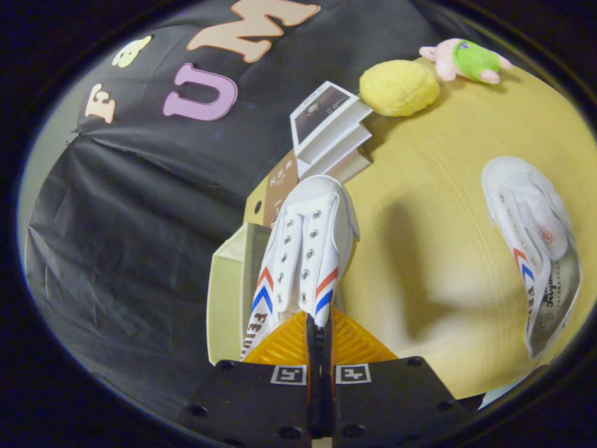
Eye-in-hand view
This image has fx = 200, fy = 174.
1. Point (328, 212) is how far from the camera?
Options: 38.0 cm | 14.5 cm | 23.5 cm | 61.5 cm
14.5 cm
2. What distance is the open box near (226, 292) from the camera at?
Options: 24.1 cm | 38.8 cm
38.8 cm
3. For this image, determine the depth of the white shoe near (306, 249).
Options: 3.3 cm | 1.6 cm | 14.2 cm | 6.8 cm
14.2 cm
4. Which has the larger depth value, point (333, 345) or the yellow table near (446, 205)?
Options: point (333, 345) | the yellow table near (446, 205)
the yellow table near (446, 205)
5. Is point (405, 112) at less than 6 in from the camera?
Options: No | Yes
No
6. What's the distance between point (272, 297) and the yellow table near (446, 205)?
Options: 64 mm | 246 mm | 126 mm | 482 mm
246 mm
